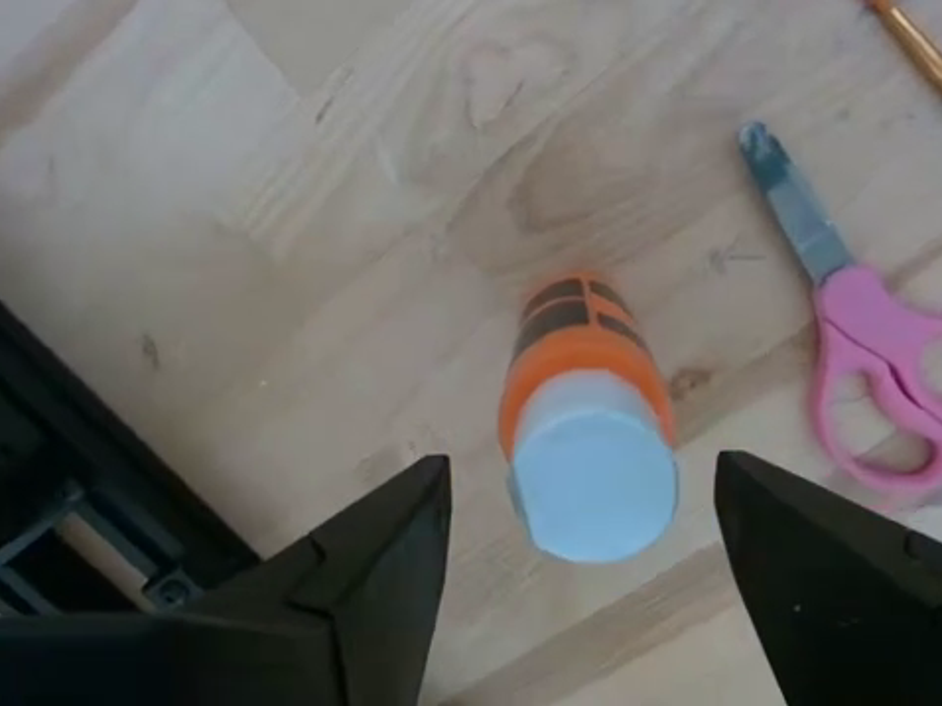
What would it take, sideways and vertically, for the arm to point at the orange paint bottle near (586,426) (inches)?
-> 0.0 in right and 0.4 in up
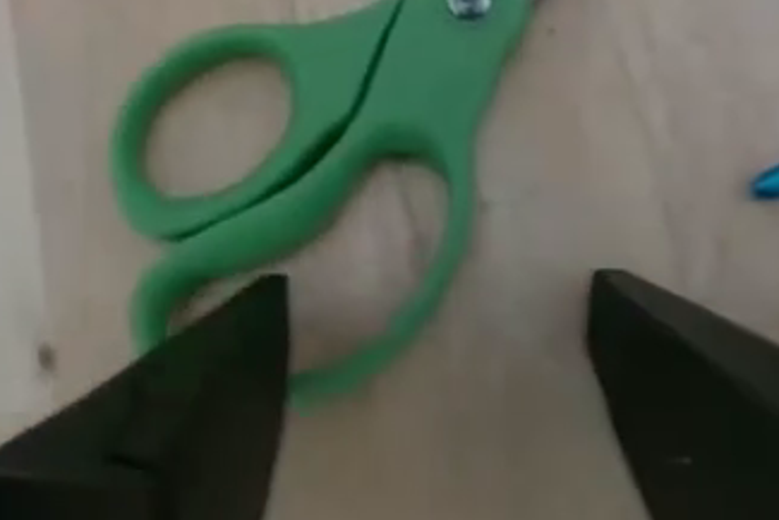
What would it take, sideways and vertically, for the arm to point at the green scissors near (355,166) (inches)?
-> 0.4 in left and 0.6 in up
